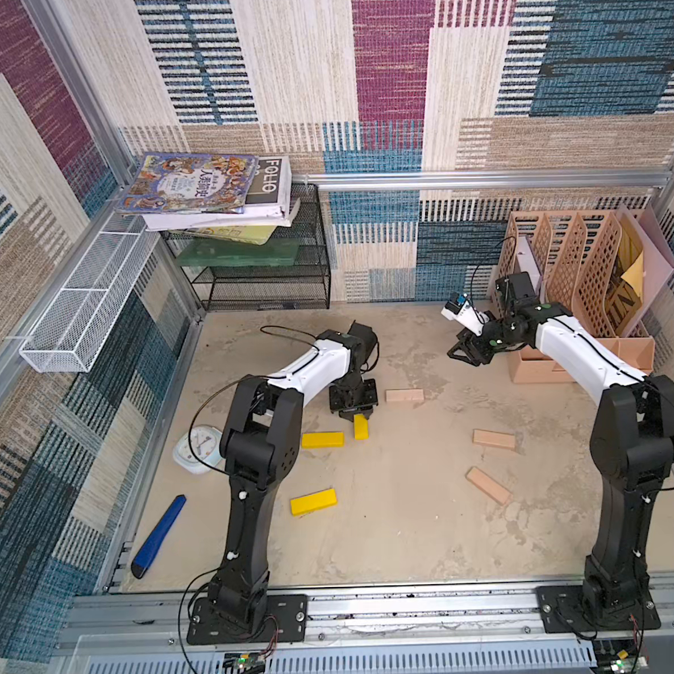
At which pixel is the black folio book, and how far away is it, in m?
(269, 203), 0.820 m
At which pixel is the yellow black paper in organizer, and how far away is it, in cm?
(624, 295), 100.8 cm
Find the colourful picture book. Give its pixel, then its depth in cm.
(169, 183), 83.0 cm
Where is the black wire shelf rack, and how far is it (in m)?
(225, 268), 1.162 m
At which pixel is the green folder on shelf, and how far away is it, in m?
(192, 252), 1.014 m
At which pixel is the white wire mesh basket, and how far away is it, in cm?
(70, 329), 72.5 cm
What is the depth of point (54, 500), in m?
0.739
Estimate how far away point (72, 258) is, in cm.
77.3
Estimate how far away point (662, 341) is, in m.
1.047
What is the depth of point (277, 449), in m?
0.570
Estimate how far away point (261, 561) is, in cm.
65.9
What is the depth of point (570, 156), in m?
0.942
